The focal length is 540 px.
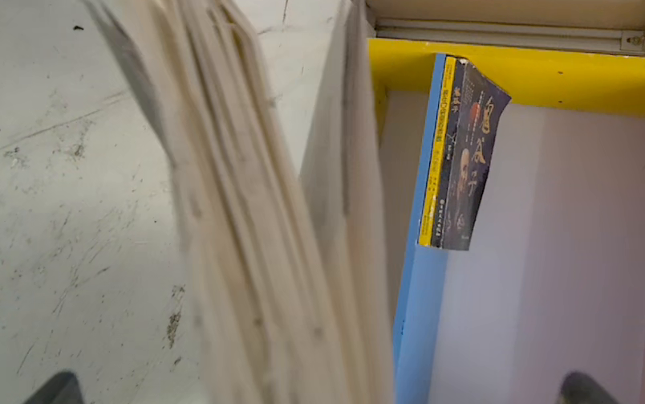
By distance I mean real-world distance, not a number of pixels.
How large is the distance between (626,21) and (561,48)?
90mm

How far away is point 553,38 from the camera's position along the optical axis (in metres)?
0.75

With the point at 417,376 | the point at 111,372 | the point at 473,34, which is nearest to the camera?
the point at 111,372

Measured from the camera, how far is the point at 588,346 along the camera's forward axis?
0.74 m

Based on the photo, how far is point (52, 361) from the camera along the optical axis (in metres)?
0.38

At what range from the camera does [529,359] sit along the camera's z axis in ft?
2.51

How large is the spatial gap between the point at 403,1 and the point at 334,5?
0.16 m

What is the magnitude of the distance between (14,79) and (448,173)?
456mm

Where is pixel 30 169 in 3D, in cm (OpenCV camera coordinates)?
(-17.6, -2.1, 33.0)

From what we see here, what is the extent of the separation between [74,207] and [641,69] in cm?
55.7

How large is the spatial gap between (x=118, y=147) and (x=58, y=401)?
32.1cm

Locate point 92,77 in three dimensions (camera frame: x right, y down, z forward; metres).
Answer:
(-0.154, -0.079, 0.355)

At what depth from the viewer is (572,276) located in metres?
0.75

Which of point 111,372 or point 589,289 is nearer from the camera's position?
point 111,372

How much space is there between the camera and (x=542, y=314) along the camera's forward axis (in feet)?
2.50

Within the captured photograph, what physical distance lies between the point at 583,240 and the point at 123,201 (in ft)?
1.97

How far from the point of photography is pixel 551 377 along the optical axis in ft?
2.47

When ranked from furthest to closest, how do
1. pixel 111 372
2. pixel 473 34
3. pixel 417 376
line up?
pixel 473 34, pixel 417 376, pixel 111 372

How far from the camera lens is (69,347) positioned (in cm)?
39.0

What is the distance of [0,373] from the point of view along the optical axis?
34.6 cm

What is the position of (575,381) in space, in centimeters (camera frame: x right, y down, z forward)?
(4.2, 2.7, 9.6)

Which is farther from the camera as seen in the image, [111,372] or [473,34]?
[473,34]

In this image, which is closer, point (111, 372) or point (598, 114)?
point (111, 372)
